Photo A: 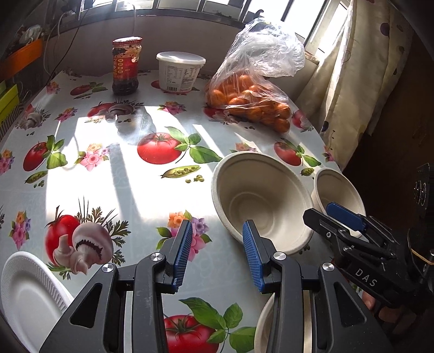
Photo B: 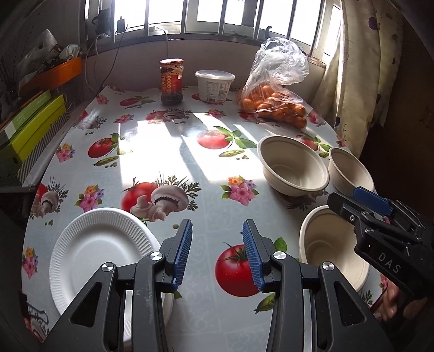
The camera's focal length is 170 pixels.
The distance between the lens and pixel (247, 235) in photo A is 10.4cm.
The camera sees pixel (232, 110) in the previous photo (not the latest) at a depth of 33.3cm.
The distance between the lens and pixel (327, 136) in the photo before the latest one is 43.9cm.
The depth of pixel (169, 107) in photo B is 42.8cm.
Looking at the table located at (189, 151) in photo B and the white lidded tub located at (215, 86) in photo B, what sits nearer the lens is the table.
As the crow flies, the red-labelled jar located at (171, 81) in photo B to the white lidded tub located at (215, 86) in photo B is 12.2cm.
